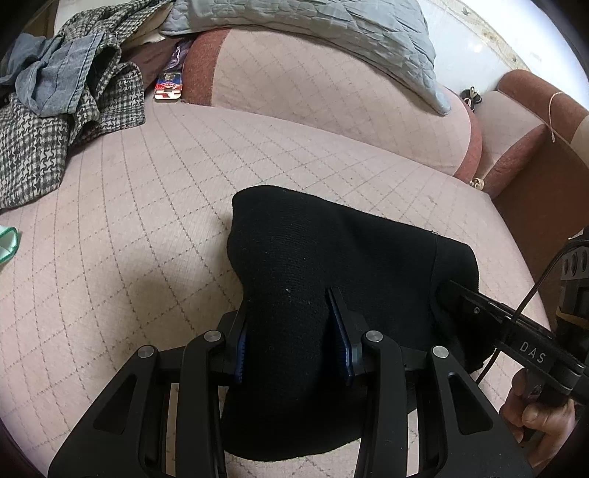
Q: How far is the pink quilted sofa seat located at (147, 191) from where the picture was taken? Use m.
A: Its depth is about 0.17 m.
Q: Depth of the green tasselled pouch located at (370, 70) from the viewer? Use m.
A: I can't answer that: there isn't a green tasselled pouch in the photo.
Q: What distance separates the backrest located at (294, 96) from the camera? Use m.
A: Its depth is about 0.34 m.
Q: Taking depth into account, what's the distance between the spot at pixel (219, 242) and the spot at pixel (213, 348)? Use m.
A: About 0.10 m.
